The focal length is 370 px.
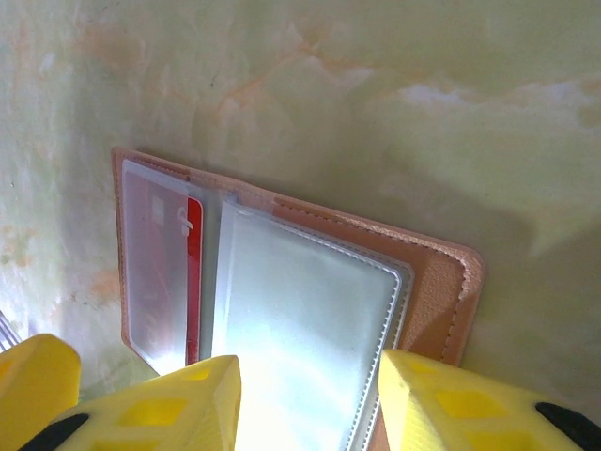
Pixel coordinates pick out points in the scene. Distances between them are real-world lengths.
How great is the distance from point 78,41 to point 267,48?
0.135m

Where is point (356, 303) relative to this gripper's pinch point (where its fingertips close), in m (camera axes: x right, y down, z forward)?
(0.013, -0.016, 0.006)

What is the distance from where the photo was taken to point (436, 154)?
82mm

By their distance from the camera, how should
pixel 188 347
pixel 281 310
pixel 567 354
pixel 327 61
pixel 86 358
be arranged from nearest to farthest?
pixel 567 354 < pixel 327 61 < pixel 281 310 < pixel 188 347 < pixel 86 358

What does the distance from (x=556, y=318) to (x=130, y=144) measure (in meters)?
0.171

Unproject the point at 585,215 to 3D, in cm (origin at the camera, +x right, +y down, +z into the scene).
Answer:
(5.2, -0.2, 6.6)

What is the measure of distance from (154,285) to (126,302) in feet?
0.120

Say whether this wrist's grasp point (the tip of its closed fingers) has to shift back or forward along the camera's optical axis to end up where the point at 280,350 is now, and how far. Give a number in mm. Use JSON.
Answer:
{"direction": "forward", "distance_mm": 27}

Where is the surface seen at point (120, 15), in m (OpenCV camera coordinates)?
(-0.078, -0.090, 0.155)

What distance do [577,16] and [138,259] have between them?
17.7 centimetres

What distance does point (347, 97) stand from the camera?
0.093 metres

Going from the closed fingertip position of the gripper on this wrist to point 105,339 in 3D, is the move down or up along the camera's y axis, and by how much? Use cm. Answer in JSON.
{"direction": "down", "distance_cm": 3.6}

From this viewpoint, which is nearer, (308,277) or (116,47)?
(308,277)

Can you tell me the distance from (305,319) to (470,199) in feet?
0.192

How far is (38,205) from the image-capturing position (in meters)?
0.272

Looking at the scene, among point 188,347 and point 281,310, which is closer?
point 281,310

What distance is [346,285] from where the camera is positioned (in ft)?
0.328

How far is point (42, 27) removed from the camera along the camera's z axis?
209mm

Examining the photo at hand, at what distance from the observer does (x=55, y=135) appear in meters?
0.225

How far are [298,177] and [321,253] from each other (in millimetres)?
23

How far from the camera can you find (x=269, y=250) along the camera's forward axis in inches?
4.57

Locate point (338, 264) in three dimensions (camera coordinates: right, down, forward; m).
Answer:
(0.010, 0.011, 0.101)

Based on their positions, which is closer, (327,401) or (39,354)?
(39,354)

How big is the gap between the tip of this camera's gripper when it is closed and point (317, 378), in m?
0.022

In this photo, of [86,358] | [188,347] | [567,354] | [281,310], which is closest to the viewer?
[567,354]

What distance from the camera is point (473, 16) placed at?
72mm

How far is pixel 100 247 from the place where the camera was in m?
0.211
